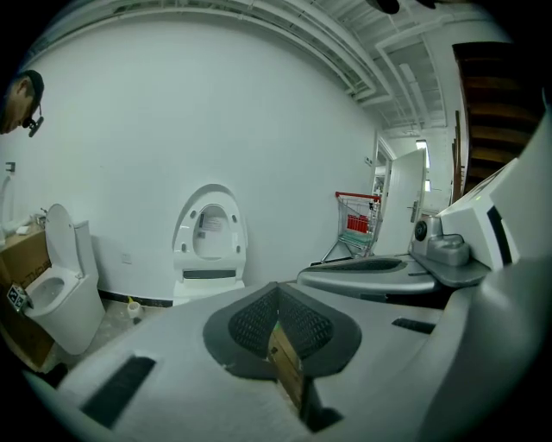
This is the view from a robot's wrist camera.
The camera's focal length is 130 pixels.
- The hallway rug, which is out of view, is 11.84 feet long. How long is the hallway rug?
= The hallway rug is 11.84 feet long.
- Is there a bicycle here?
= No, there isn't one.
- What's the depth to the surface at [274, 198]? Answer in cm. Just the number.
= 101
- Report the depth value at the red cart at [355, 219]. Answer in cm. Just the number.
= 127
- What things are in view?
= Two toilets, a shopping cart, a door, a person, ceiling pipes and a gripper.
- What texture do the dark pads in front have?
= They have a dimpled, grid-like texture.
- How distant is the surface at [224, 216] from the red cart at [355, 219]? Answer in cm. Just the number.
= 127
